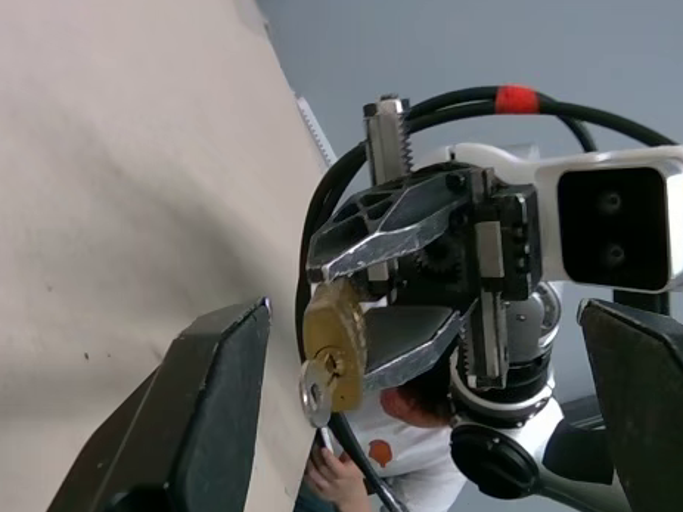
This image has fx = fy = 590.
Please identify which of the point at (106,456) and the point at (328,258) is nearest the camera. Going with the point at (106,456).
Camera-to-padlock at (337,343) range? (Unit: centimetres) 12.2 centimetres.
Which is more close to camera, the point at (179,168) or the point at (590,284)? the point at (590,284)
